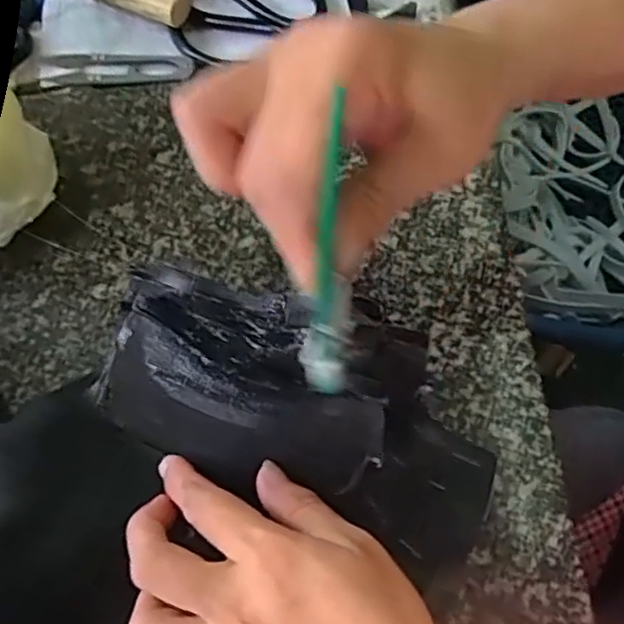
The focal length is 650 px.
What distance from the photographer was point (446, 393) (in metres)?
0.325

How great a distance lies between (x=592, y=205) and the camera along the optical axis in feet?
2.415

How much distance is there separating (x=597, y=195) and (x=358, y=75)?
64.3 cm

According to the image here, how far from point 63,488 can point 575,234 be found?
22.22 inches

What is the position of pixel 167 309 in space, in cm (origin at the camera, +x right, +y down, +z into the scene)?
(-6.2, -0.1, 28.2)

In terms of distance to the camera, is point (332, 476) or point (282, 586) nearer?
point (282, 586)

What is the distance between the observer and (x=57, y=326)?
1.162 ft

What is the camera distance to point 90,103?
0.422m

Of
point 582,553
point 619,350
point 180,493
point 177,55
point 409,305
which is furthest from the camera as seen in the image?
point 619,350

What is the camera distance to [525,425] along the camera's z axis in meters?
0.316

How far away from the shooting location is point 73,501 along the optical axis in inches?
10.93

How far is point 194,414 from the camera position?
11.03 inches

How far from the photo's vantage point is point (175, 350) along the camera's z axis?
27.8 cm

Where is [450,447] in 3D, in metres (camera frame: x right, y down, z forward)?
(0.064, 0.063, 0.303)

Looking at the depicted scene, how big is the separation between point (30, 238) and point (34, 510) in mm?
172

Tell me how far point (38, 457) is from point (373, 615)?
15.7 centimetres

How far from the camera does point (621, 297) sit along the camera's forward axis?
0.606 m

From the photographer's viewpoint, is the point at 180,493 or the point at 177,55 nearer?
the point at 180,493

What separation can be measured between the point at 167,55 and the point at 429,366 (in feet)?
0.889

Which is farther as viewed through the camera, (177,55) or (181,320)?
(177,55)

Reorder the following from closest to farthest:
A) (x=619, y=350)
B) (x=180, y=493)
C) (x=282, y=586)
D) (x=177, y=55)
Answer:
(x=282, y=586), (x=180, y=493), (x=177, y=55), (x=619, y=350)

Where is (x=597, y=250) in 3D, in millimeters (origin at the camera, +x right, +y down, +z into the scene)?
(290, -63, 666)

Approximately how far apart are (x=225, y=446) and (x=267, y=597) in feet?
0.237
